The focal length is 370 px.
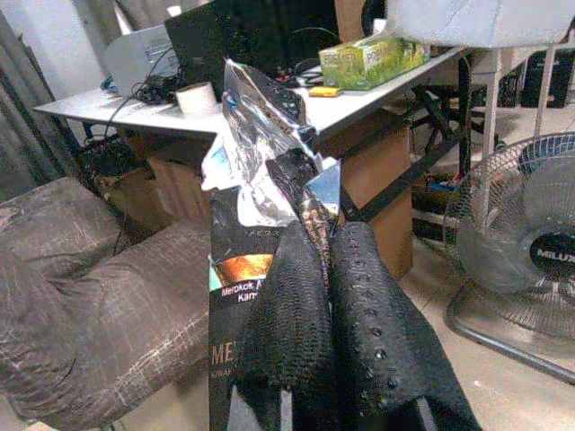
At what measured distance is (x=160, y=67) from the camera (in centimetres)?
110.8

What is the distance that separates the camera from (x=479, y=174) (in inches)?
34.95

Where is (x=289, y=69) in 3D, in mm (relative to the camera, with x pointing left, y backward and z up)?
(10, -868, 351)

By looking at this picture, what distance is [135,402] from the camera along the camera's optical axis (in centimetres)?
63.3

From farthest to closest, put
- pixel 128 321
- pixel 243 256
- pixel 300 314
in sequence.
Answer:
pixel 128 321 > pixel 243 256 > pixel 300 314

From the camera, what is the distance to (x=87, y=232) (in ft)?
3.552

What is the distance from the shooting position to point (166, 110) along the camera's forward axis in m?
0.914

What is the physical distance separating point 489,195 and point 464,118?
9.36 inches

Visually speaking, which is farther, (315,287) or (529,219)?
(529,219)

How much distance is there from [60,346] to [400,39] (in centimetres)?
83.5

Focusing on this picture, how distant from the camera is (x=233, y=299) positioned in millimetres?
108

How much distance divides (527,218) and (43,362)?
0.966 metres

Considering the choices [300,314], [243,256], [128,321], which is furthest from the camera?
[128,321]

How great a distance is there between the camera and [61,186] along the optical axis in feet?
4.768

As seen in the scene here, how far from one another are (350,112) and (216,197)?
20.04 inches

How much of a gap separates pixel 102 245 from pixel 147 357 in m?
0.506

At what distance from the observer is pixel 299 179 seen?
129 millimetres

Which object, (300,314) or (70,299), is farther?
(70,299)

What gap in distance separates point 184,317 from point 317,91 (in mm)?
514

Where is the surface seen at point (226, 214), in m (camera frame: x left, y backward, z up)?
(0.023, -0.126, 0.001)

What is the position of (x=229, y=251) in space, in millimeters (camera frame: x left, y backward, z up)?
(21, -118, -11)

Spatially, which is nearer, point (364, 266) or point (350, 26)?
point (364, 266)

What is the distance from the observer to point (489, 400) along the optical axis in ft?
2.903
